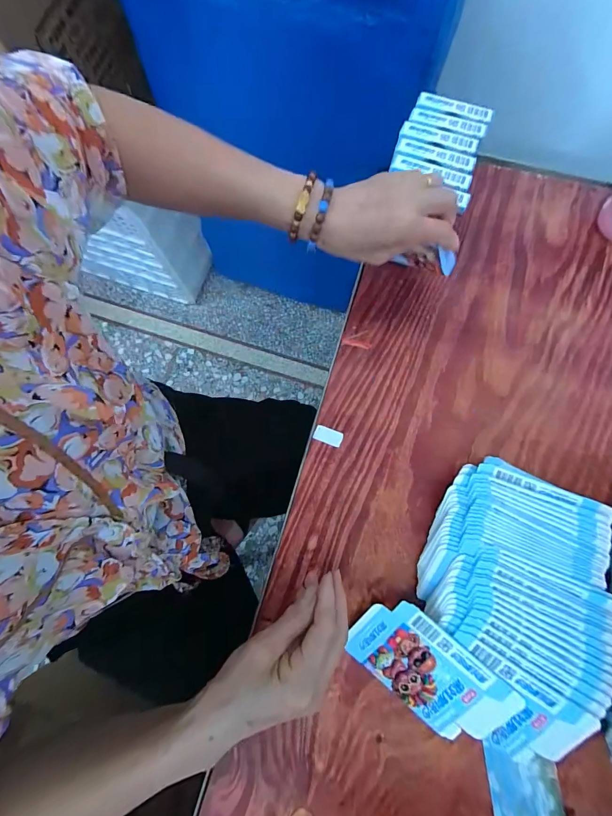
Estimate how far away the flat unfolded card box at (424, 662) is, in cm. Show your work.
Edges: (363, 613), (497, 728)
Real span ~ 16.4 cm
Apparent span = sqrt((497 - 363)**2 + (728 - 613)**2) = 177 px
Focal length ~ 340 px
Depth = focal length * real span / apparent span = 340 * 16.4 / 177 = 31.5 cm
